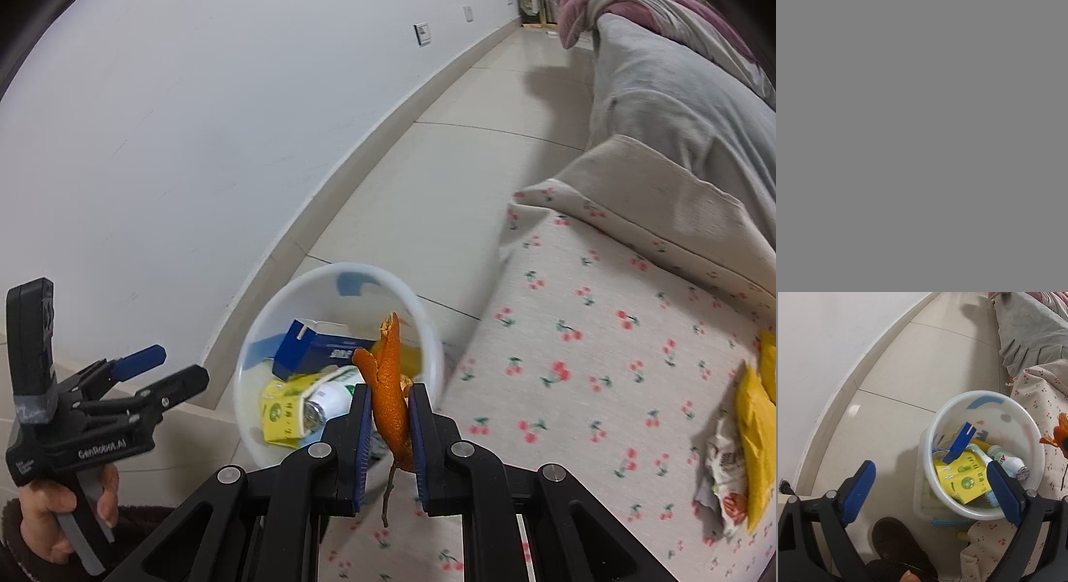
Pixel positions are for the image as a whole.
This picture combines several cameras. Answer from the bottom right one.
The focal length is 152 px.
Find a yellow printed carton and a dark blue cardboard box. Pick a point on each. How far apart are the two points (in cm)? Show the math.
Yellow printed carton: at (962, 479), depth: about 18.0 cm
Dark blue cardboard box: at (959, 442), depth: about 19.8 cm
Gap in the image plane: about 4.6 cm
Depth gap = 19.8 - 18.0 = 1.8 cm
Distance = sqrt(gap in the image plane^2 + depth gap^2) = sqrt(4.6^2 + 1.8^2) = 4.9 cm
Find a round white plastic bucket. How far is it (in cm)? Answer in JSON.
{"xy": [1033, 440], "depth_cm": 20.0}
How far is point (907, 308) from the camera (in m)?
0.69
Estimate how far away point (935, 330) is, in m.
0.78
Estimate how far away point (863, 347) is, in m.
0.49
